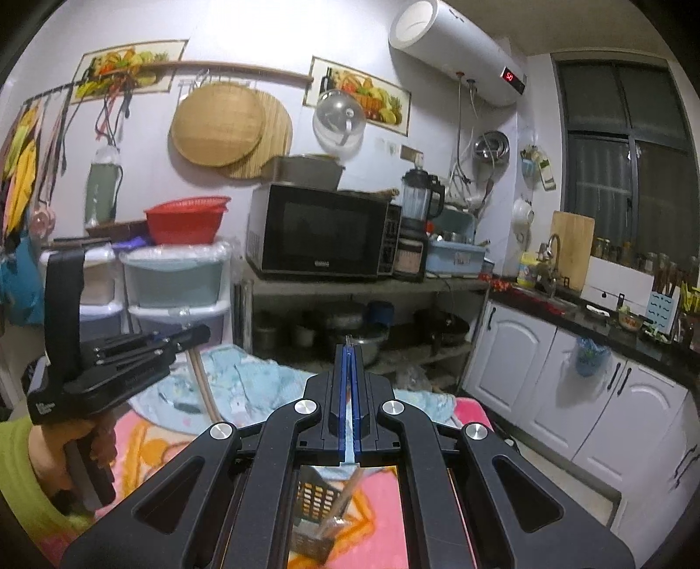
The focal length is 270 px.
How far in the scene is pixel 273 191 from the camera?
69.6 cm

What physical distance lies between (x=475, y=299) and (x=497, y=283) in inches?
6.40

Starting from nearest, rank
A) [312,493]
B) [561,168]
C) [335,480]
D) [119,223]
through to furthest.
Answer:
[312,493]
[335,480]
[119,223]
[561,168]

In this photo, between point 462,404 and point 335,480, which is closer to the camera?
point 335,480

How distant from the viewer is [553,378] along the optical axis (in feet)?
3.070

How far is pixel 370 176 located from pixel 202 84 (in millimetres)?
899

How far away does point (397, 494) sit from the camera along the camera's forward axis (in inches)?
14.06

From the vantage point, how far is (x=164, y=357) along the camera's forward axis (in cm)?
15.4

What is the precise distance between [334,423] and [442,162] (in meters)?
1.624

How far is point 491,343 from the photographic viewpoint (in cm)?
127.7

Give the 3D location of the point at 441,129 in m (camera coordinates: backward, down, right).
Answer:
(-1.325, -0.932, 0.555)

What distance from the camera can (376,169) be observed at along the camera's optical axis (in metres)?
1.226

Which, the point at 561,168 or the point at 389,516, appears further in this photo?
the point at 561,168

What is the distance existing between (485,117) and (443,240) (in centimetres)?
116.0

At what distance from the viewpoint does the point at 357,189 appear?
121.0cm

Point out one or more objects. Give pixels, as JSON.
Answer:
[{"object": "pink blanket", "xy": [372, 525]}]

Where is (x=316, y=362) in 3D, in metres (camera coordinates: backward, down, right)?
(-1.020, 0.294, -0.122)

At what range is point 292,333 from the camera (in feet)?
3.627
